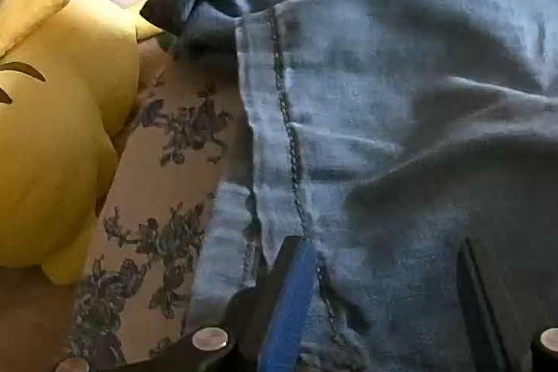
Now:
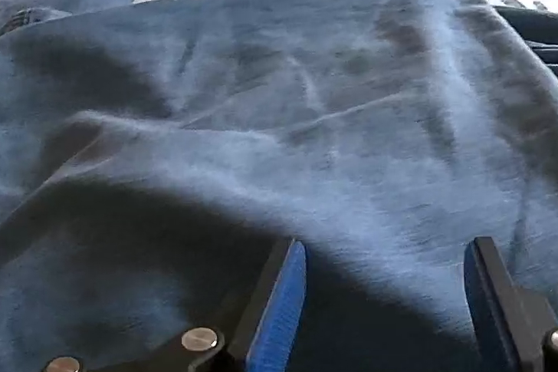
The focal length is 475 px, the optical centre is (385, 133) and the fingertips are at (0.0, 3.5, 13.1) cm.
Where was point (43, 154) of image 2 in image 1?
[414, 113]
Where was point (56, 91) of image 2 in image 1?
[418, 52]
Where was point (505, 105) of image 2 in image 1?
out of view
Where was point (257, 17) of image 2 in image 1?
out of view
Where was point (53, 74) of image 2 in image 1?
[413, 34]
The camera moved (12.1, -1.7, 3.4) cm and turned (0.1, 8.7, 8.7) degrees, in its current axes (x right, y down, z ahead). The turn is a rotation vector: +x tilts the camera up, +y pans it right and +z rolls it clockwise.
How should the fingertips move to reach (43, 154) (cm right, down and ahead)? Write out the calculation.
In image 1: (414, 113)
Lens distortion: too large to triangulate
Estimated depth ≈ 15.6 cm
Right of the camera ≈ -13.9 cm
Down from the camera ≈ 0.8 cm
Offset = (right, down, depth) - fingertips = (-13.9, 0.8, 15.6) - (0.0, 3.5, 13.1) = (-13.9, -2.7, 2.5) cm
Would the fingertips close on that exact spot? no
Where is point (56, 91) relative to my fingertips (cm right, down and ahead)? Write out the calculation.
In image 1: (418, 52)
Lens distortion: too large to triangulate
Estimated depth ≈ 16.7 cm
Right of the camera ≈ -14.1 cm
Down from the camera ≈ -1.8 cm
Offset = (right, down, depth) - fingertips = (-14.1, -1.8, 16.7) - (0.0, 3.5, 13.1) = (-14.1, -5.3, 3.6) cm
Would the fingertips close on that exact spot? no
